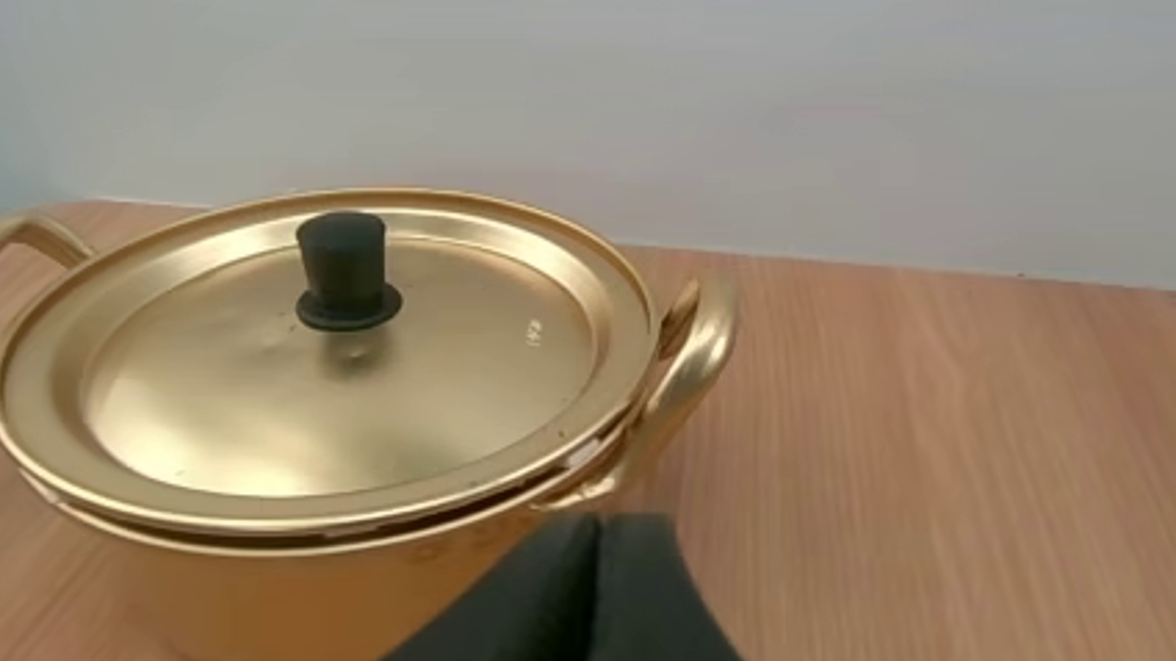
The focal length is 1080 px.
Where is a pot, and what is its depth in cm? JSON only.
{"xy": [311, 402], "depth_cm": 25.8}
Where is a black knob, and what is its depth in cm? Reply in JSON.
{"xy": [350, 297], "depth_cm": 27.8}
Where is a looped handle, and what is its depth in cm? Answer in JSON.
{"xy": [42, 233], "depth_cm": 30.6}
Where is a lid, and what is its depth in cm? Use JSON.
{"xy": [350, 360], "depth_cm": 27.0}
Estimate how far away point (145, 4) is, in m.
0.460
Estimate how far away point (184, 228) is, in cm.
32.3
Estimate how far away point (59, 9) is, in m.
0.463
